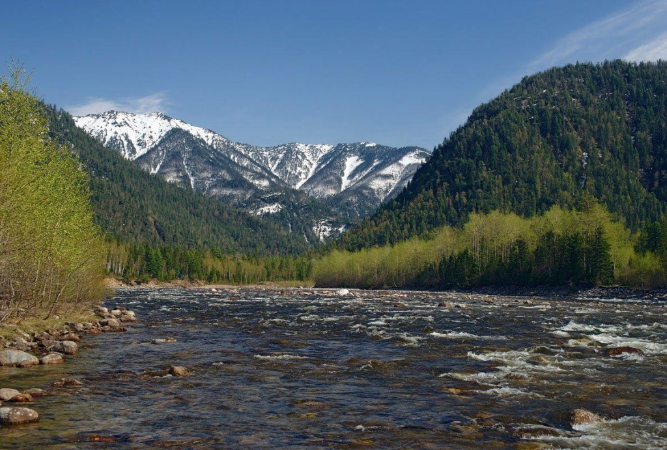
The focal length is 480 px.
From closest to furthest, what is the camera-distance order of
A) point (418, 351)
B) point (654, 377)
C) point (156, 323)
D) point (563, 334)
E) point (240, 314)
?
point (654, 377)
point (418, 351)
point (563, 334)
point (156, 323)
point (240, 314)

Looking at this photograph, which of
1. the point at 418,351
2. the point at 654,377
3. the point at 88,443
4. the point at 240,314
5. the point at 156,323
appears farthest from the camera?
the point at 240,314

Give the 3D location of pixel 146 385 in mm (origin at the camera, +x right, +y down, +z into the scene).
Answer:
(-7628, 6550, 19609)

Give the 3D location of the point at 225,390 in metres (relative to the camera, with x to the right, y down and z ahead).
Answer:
(-4.32, 6.59, 19.11)

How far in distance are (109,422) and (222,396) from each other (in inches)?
178

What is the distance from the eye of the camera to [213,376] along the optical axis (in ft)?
71.0

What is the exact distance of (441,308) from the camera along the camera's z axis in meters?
62.1

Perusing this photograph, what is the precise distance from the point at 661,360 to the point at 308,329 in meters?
24.0

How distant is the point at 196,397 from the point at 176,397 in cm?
73

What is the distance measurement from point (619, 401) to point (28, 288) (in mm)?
34750

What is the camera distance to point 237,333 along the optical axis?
1460 inches

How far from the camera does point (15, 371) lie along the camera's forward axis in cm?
2122

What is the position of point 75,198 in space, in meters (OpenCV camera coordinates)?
(-20.27, -2.10, 37.75)

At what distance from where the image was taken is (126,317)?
4712cm

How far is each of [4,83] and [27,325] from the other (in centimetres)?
1541

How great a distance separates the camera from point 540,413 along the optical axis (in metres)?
15.8

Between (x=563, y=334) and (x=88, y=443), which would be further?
(x=563, y=334)

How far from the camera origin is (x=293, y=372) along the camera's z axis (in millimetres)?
22375

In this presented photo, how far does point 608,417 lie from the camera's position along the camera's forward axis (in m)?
15.5

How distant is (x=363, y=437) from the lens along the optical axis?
13633mm

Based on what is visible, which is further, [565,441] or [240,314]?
[240,314]

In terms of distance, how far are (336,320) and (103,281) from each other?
29.3 metres
